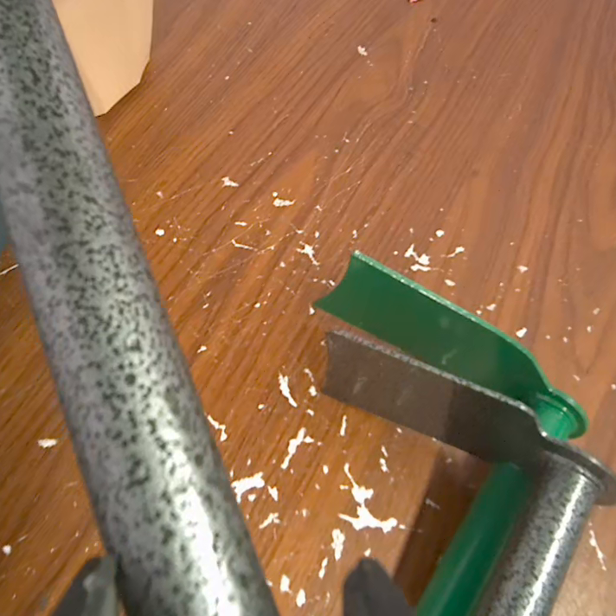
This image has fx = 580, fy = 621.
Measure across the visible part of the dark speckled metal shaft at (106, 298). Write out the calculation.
Physical size ≈ 2.0 cm
Edge pixels: (37, 321), (155, 283)
Size in the image = √((155 − 37)² + (321 − 283)²) = 124 px
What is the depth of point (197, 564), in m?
0.081
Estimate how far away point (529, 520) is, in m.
0.227
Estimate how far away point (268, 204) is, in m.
0.369
